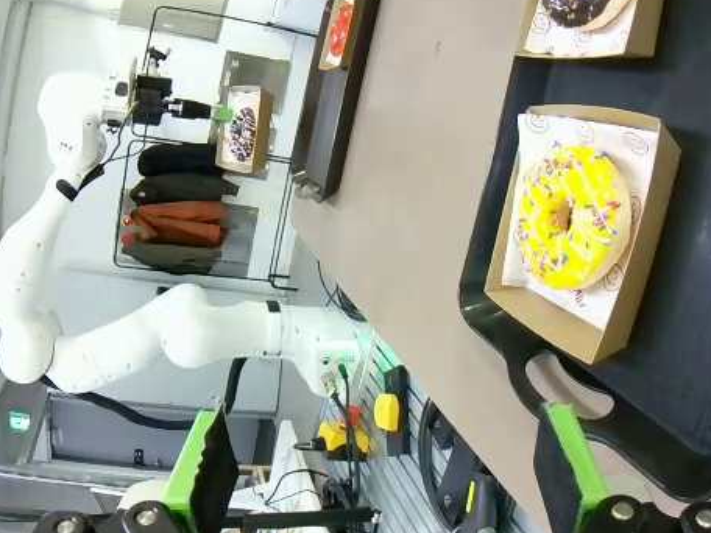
1. which is nearer, the surface at (161, 145) or the surface at (298, 186)
surface at (298, 186)
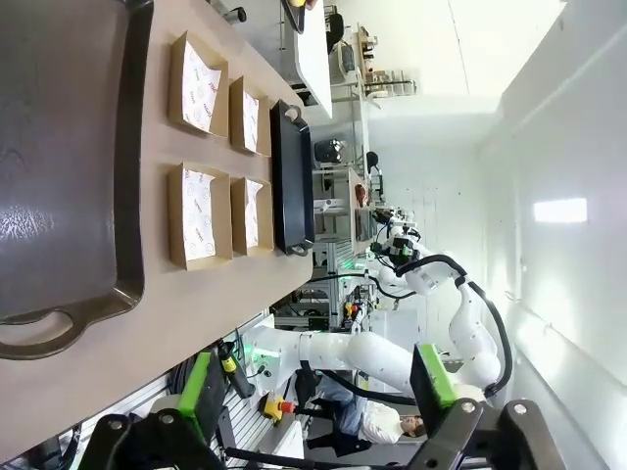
2. which is nearer, the surface at (159, 329) or the surface at (252, 398)
surface at (159, 329)
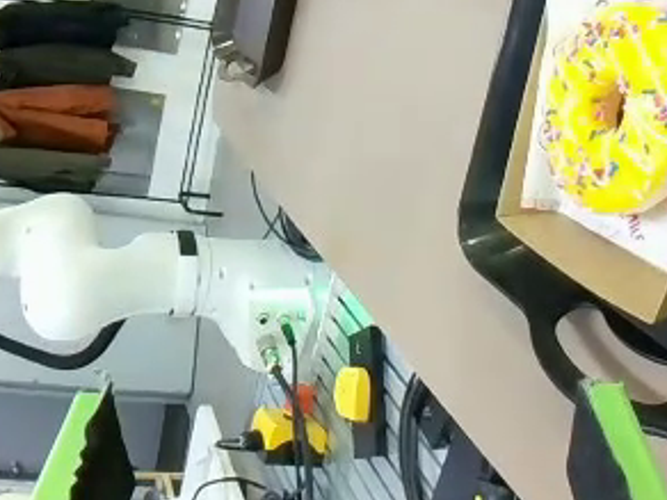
3. which is nearer, the surface at (179, 343) or the surface at (519, 144)
surface at (519, 144)
